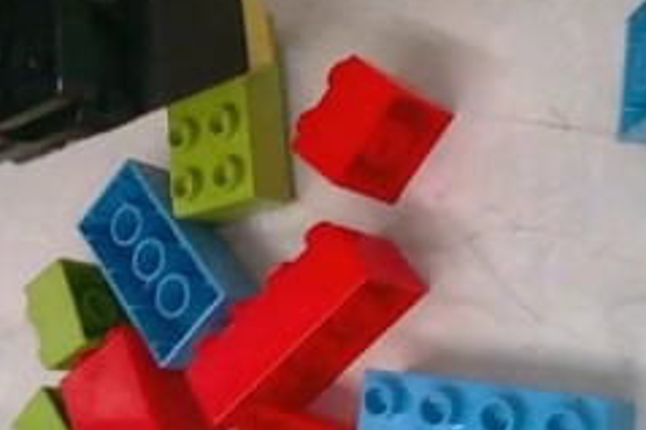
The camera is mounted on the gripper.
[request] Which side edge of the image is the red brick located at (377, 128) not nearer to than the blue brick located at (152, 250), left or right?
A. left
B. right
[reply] A
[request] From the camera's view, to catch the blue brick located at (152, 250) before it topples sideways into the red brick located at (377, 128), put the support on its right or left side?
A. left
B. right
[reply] B
